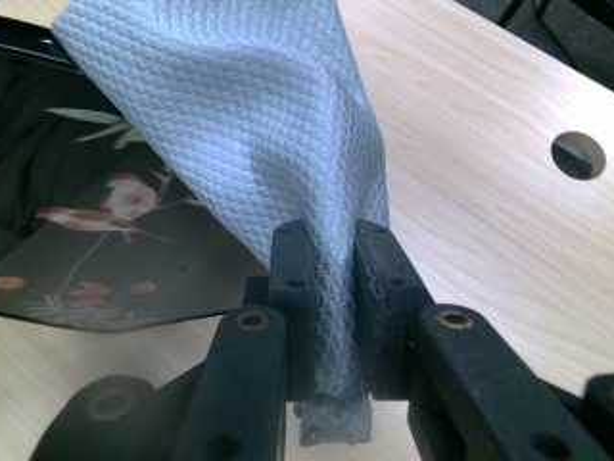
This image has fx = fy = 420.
If I'm looking through this camera, how far away is the pale blue woven cloth near <250, 116>?
A: 98 mm
B: 24 mm
C: 61 mm
D: 39 mm
Answer:
A
If I'm looking through this camera, how far away is point <104, 287>?
A: 923 mm
B: 375 mm
C: 239 mm
D: 589 mm
Answer:
C
If I'm looking through this camera, how far away is point <254, 315>?
A: 15 mm
B: 69 mm
C: 32 mm
Answer:
B
If I'm looking through this camera, how far away is point <561, 52>?
A: 803 mm
B: 1278 mm
Answer:
B
If I'm looking through this camera, how far away is point <507, 262>?
A: 351 mm
B: 166 mm
C: 742 mm
D: 79 mm
Answer:
A
If I'm looking through this camera, how far away is point <492, 216>?
A: 363 mm
B: 563 mm
C: 1359 mm
D: 875 mm
Answer:
A
At what distance from the camera does point <599, 277> appear?
A: 352 mm
B: 226 mm
Answer:
A
How far back from the lens is point <54, 287>?
A: 447 mm
B: 881 mm
C: 227 mm
D: 1737 mm
Answer:
C
